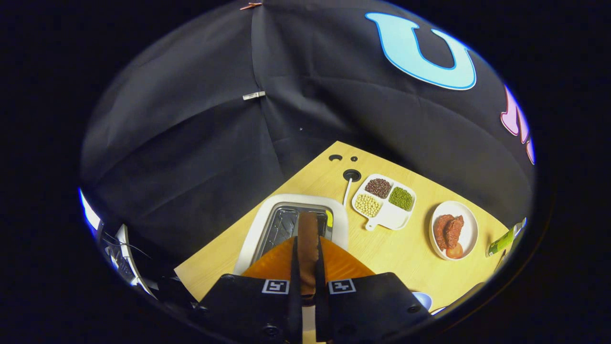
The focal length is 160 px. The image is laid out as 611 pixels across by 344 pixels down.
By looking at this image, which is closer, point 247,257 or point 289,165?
point 247,257

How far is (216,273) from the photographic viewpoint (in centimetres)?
25.3

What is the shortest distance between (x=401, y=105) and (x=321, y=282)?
1.697 feet

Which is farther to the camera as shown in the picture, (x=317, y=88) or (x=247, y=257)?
(x=317, y=88)

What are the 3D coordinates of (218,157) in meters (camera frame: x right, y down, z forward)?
(-0.401, -0.105, 0.599)

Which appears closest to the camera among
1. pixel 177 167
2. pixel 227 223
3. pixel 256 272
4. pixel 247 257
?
pixel 256 272

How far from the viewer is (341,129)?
604mm

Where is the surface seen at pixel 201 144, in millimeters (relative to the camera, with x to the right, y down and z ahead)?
(-438, -159, 508)

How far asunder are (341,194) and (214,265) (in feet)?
1.312

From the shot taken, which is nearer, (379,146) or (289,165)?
(379,146)

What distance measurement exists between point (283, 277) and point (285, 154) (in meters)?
0.801

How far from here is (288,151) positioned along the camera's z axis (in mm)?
826

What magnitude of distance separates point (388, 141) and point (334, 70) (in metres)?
0.344

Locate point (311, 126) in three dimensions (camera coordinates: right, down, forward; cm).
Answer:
(0.8, -27.7, 69.1)

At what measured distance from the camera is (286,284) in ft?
0.214

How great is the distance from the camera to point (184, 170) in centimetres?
48.9

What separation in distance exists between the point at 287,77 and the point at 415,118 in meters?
0.524

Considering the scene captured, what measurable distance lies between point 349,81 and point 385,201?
17.60 inches

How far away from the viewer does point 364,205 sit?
36.7 centimetres

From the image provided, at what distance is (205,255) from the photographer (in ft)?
0.939

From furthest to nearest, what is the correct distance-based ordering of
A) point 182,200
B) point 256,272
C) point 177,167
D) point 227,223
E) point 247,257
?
1. point 227,223
2. point 182,200
3. point 177,167
4. point 247,257
5. point 256,272

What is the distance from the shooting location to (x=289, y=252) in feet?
0.360

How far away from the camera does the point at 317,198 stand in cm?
21.4
